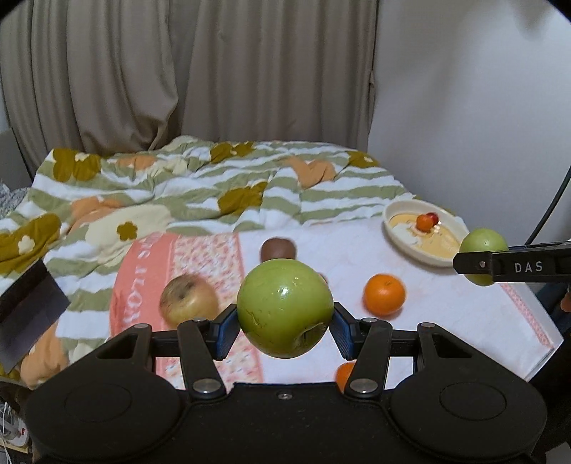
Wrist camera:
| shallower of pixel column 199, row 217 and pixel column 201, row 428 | pixel column 201, row 428 |
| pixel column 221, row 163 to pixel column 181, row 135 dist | 16.7 in |
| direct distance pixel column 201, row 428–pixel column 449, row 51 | 51.2 in |
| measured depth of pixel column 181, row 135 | 50.9 in |
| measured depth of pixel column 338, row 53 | 47.0 in |
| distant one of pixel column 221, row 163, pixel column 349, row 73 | pixel column 349, row 73 |
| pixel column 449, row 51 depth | 28.3 in |
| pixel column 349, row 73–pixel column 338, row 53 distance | 5.7 in |
